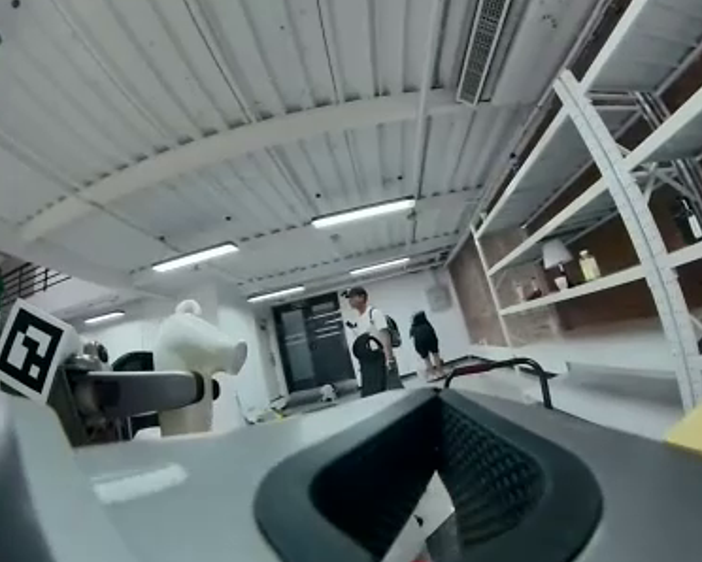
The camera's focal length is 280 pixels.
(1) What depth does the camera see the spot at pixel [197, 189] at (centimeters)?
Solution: 280.6
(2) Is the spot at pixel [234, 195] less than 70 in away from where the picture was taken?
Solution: No.
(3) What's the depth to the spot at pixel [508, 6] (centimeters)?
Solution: 95.3
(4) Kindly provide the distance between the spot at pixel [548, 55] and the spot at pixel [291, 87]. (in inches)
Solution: 70.8
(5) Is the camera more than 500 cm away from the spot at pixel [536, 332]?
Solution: No.
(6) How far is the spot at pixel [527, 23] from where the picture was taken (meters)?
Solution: 1.011
